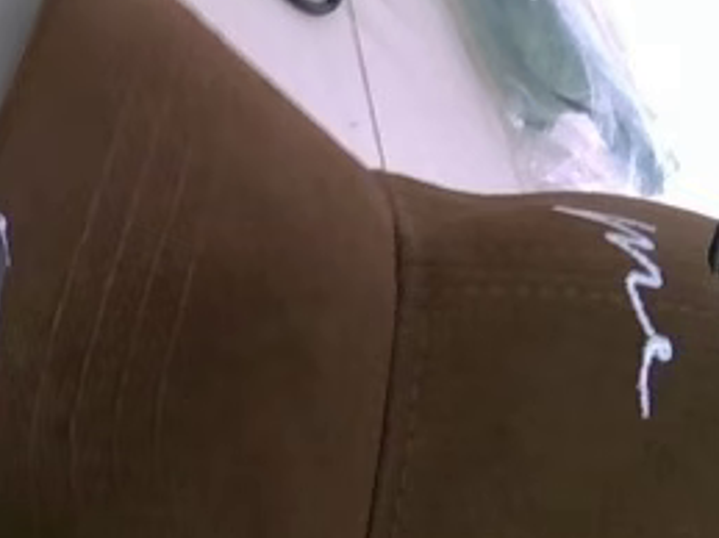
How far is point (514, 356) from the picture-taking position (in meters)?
0.20

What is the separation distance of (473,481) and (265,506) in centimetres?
4.0

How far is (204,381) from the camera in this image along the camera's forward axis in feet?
0.55

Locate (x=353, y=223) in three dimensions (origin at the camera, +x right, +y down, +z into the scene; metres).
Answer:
(-0.001, -0.008, 0.201)

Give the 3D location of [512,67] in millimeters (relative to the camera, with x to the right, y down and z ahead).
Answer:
(69, -94, 519)

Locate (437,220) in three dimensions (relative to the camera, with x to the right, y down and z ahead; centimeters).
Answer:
(1.4, -1.0, 21.7)

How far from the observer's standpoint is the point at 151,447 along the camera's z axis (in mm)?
156

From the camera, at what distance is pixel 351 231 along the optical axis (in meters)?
0.20

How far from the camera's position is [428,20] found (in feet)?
1.49

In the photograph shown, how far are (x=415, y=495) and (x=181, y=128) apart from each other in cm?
7.3

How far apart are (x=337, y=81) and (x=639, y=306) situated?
0.17 meters

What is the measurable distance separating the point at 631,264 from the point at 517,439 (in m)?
0.04

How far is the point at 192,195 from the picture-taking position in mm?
173

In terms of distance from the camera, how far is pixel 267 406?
6.87 inches

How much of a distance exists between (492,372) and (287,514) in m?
0.05

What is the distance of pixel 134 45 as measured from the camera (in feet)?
0.56

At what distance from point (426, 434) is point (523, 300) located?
0.03 meters

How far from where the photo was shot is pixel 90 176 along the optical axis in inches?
6.18
